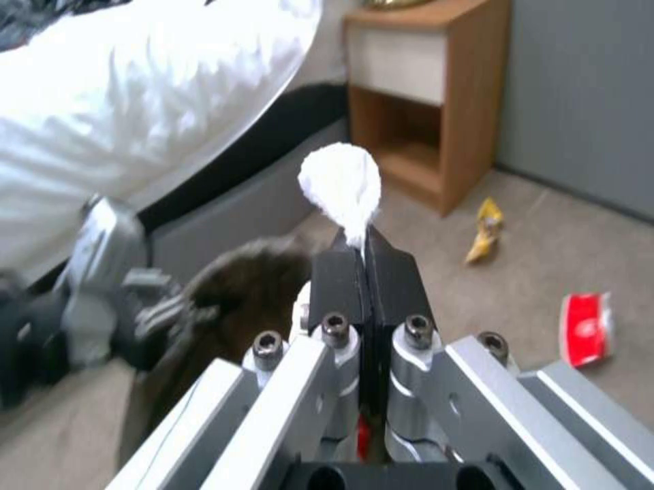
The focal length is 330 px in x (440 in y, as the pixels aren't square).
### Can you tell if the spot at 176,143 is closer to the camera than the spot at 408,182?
Yes

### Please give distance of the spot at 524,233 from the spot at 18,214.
Around 1218 millimetres

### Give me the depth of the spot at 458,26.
Around 824 millimetres

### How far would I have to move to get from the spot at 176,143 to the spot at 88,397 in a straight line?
Around 516 millimetres

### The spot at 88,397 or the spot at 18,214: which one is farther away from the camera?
The spot at 88,397

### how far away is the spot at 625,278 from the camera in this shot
Around 766 millimetres

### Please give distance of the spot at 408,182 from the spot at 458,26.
Around 406 millimetres

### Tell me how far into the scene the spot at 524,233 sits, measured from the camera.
Around 931 millimetres

